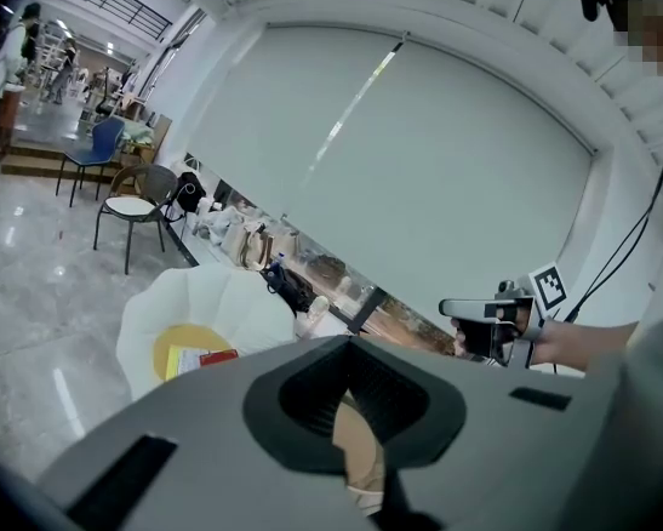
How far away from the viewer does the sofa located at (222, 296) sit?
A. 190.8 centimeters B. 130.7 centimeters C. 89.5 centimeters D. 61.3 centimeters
C.
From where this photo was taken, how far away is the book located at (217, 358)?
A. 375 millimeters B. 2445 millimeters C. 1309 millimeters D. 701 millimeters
D.
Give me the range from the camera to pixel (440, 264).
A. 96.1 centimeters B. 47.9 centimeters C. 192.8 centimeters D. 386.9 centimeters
A.
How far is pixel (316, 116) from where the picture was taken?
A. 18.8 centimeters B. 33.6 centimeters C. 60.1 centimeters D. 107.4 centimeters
D.
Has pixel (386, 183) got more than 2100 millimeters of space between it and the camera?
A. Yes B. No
B.
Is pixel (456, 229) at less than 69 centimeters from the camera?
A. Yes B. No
B.
